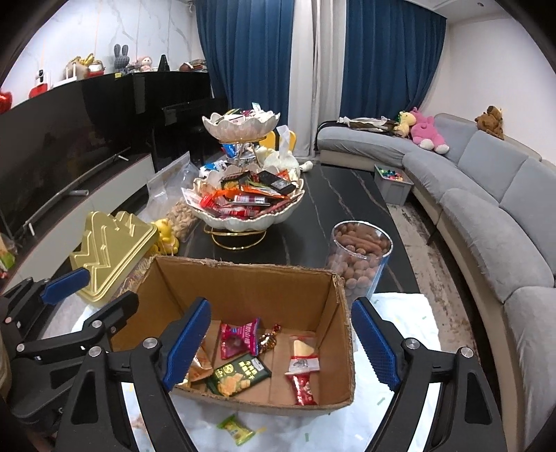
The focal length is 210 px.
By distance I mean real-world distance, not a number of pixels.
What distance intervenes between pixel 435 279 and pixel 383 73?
7.285 ft

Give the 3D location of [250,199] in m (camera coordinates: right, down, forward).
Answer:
(-0.063, -0.083, 0.432)

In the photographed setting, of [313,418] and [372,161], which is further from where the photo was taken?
[372,161]

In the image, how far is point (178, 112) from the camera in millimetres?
1353

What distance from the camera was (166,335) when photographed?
7.4 centimetres

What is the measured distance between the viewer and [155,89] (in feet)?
4.18

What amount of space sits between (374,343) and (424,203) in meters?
1.46

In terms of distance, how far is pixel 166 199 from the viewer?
18.21 inches

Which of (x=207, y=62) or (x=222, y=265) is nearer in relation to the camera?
(x=222, y=265)

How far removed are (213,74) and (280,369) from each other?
2.89 meters

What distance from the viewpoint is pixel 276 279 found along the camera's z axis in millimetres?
244

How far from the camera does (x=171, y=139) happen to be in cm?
154.3

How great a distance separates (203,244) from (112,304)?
407 mm

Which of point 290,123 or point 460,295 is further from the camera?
point 290,123

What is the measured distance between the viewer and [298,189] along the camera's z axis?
48.7cm

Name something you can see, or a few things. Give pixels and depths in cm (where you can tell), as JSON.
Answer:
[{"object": "two-tier shell-shaped snack stand", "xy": [243, 205], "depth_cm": 43.5}, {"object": "green packet", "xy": [238, 429]}, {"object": "gold mountain-shaped tin", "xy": [111, 254], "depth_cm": 27.8}, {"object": "open cardboard box", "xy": [243, 289], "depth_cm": 26.0}, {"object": "grey sofa", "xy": [487, 216]}]

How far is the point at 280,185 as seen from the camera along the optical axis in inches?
18.64

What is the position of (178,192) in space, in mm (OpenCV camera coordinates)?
(-268, -122, 503)
